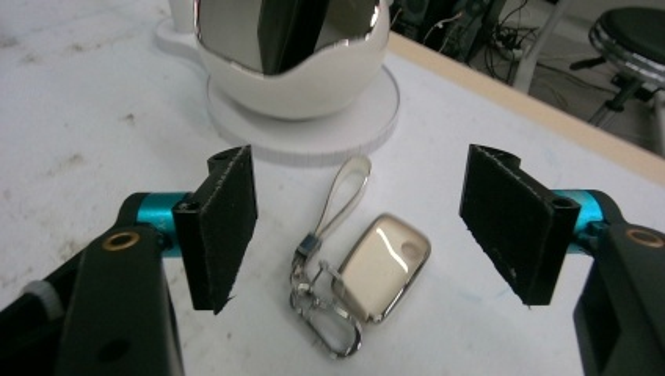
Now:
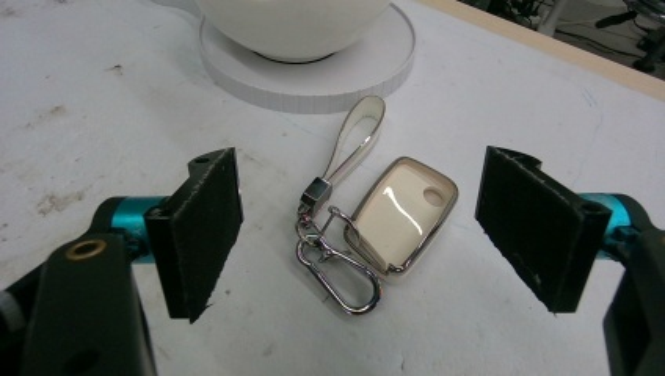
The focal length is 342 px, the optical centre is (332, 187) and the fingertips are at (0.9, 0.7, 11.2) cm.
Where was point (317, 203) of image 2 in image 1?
[308, 257]
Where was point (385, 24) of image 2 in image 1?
[375, 86]
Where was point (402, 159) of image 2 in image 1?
[384, 214]
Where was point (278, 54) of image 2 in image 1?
[278, 114]
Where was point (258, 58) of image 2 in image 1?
[259, 116]
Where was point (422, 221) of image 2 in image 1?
[399, 274]
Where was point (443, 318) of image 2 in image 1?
[414, 362]
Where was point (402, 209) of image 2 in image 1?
[382, 262]
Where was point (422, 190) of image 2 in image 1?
[400, 244]
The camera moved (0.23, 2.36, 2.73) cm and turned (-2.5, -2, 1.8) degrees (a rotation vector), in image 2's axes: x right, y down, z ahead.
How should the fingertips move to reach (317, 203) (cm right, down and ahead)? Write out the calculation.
Match in image 1: (308, 257)
Lens distortion: small
Corrected for the turn = (308, 257) rotated by (2.5, 2, -1.8) degrees = (322, 242)
Disparity in y = 242 − 203 = 39 px
Pixels from centre = 242 − 187 = 55 px
Depth = (focal length × move down − pixels from centre × move ahead) ÷ disparity = (342 × 2.36 − 55 × 2.73) ÷ 39 = (807.12 − 150.15) ÷ 39 = 656.97 ÷ 39 = 16.8 cm
Right of the camera = (x − centre x) × depth ÷ focal length = (317 − 332) × 16.8 ÷ 342 = -0.7 cm
Down from the camera = (y − centre y) × depth ÷ focal length = (203 − 187) × 16.8 ÷ 342 = 0.8 cm
From the fingertips = (right, down, depth) − fingertips = (-0.7, 0.8, 16.8) − (0.9, 0.7, 11.2) = (-1.6, 0.1, 5.6) cm
Between the fingers? no
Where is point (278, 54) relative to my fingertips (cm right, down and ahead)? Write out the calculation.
Match in image 1: (278, 114)
Lens distortion: small
Corrected for the turn = (278, 114) rotated by (2.5, 2, -1.8) degrees = (287, 100)
Disparity in y = 100 − 54 = 46 px
Pixels from centre = 100 − 187 = -87 px
Depth = (focal length × move down − pixels from centre × move ahead) ÷ disparity = (342 × 2.36 − (-87) × 2.73) ÷ 46 = (807.12 − (-237.51)) ÷ 46 = 1044.63 ÷ 46 = 22.7 cm
Right of the camera = (x − centre x) × depth ÷ focal length = (278 − 332) × 22.7 ÷ 342 = -3.6 cm
Down from the camera = (y − centre y) × depth ÷ focal length = (54 − 187) × 22.7 ÷ 342 = -8.8 cm
From the fingertips = (right, down, depth) − fingertips = (-3.6, -8.8, 22.7) − (0.9, 0.7, 11.2) = (-4.5, -9.5, 11.5) cm
Between the fingers? no
